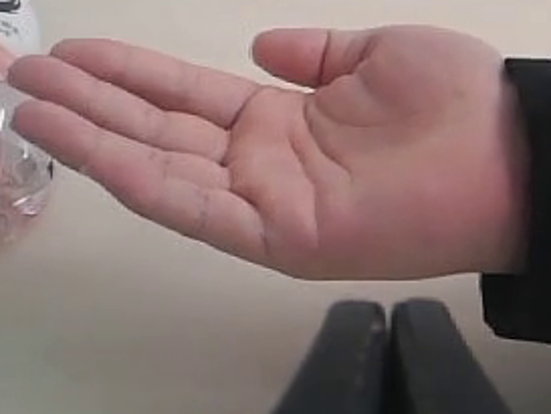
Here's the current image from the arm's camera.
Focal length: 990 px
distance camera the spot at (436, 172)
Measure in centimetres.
26.4
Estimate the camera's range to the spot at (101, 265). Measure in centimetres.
42.6
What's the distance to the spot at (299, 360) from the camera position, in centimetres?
38.1
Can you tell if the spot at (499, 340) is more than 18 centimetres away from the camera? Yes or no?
Yes.
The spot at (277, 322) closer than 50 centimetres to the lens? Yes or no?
Yes.
